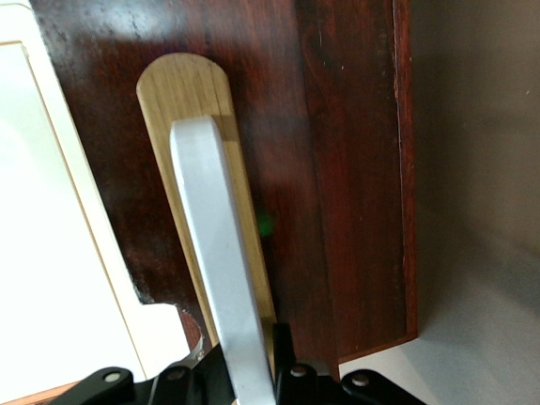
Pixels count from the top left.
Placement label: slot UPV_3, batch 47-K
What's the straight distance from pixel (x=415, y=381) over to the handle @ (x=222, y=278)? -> 13.7 inches.
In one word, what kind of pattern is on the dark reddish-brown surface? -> woodgrain
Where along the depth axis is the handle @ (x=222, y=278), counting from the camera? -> 4.7 inches.
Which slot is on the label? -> UPV_3
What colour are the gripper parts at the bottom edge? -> black
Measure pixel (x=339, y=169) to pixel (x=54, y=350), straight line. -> 10.7 inches.
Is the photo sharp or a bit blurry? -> a bit blurry
